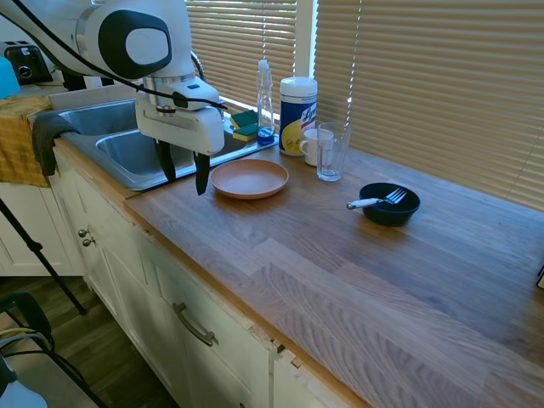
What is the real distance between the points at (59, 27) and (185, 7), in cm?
17.6
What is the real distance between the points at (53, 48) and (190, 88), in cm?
18.9
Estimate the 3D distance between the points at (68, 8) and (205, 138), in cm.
24.8
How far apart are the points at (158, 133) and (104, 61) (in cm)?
19.6
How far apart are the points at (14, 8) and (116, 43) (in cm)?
13.0
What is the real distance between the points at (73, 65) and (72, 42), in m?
0.044
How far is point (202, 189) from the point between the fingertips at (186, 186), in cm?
5.0
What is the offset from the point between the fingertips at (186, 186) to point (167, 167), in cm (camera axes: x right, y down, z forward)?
-3.8, -3.7, -0.4
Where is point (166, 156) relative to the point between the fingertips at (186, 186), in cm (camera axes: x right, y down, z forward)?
-3.6, -5.8, -1.4
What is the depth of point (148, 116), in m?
0.618
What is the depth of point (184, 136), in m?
0.577
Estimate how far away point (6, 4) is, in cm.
40.7
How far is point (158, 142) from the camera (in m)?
0.643
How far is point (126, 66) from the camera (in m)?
0.439
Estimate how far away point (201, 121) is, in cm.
52.9
